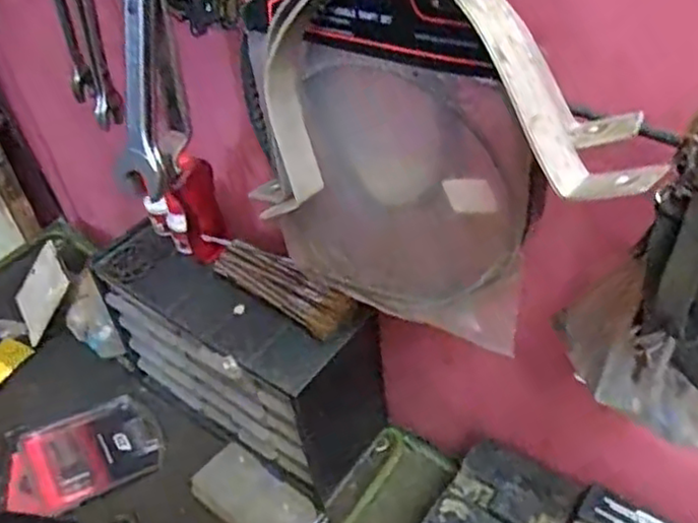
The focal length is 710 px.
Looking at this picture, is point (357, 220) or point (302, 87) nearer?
point (302, 87)

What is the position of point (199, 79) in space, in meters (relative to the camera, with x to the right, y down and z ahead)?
(-0.130, -0.159, 0.622)

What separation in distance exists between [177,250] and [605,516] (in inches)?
19.18

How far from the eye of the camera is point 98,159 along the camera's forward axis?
3.581 ft

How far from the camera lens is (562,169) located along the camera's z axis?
354mm

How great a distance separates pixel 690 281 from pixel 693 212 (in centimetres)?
3.4

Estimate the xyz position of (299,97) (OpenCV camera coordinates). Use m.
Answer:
(-0.033, -0.108, 0.468)

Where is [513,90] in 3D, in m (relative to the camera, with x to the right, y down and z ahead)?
(0.081, -0.084, 0.345)

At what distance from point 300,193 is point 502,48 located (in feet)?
0.623

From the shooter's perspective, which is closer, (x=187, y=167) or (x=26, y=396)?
(x=187, y=167)

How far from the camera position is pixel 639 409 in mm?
445

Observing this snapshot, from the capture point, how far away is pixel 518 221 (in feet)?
1.469

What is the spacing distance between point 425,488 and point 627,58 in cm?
52.8

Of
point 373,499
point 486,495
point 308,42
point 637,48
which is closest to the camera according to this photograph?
point 637,48

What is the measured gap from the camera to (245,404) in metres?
0.737

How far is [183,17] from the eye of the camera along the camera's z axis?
55.9 centimetres

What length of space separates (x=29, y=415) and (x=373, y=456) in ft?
1.418

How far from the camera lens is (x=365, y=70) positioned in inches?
17.55

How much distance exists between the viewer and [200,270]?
759mm

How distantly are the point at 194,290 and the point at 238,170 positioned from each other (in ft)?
0.455

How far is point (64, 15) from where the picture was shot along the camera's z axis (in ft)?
2.594

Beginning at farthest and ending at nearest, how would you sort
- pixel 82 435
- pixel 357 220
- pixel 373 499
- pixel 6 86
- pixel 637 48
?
pixel 6 86 → pixel 82 435 → pixel 373 499 → pixel 357 220 → pixel 637 48

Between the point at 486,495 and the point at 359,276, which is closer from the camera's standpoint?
the point at 359,276
